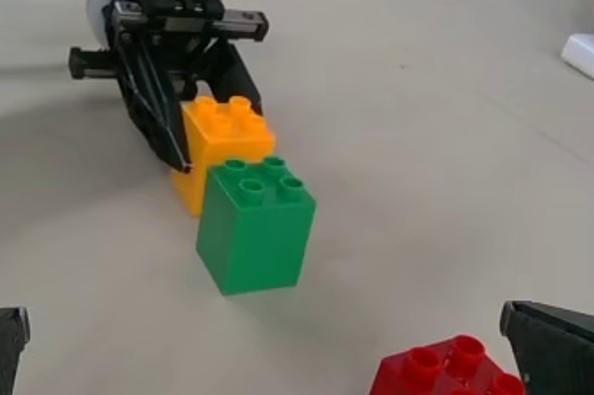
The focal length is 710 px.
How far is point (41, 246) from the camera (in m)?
0.287
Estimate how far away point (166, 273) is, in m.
0.285
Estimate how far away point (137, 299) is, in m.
0.269
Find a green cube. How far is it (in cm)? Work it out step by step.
Position in the image: (256, 216)
Endpoints: (244, 290), (267, 157)
Span in the image = sqrt((267 - 244)^2 + (290 - 157)^2) = 135 px
Physical span ≈ 5.1 cm
Distance = focal length * physical span / span in the image = 710 * 5.1 / 135 = 26.8 cm
